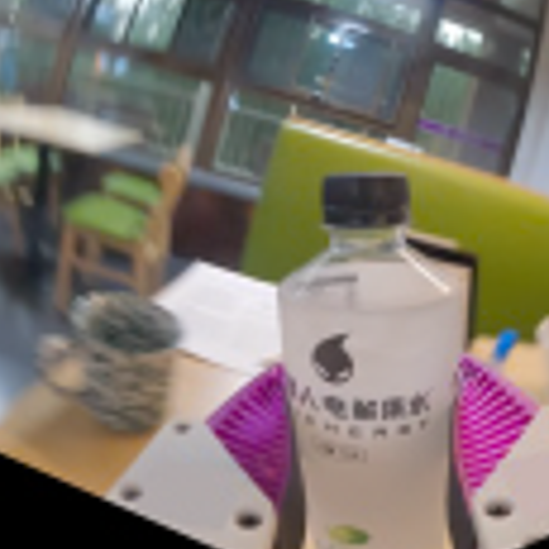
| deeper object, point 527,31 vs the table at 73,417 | Point 527,31. |
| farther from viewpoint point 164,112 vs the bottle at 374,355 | Point 164,112. |
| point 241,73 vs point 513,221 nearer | Point 513,221. |
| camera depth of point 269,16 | 248 cm. |
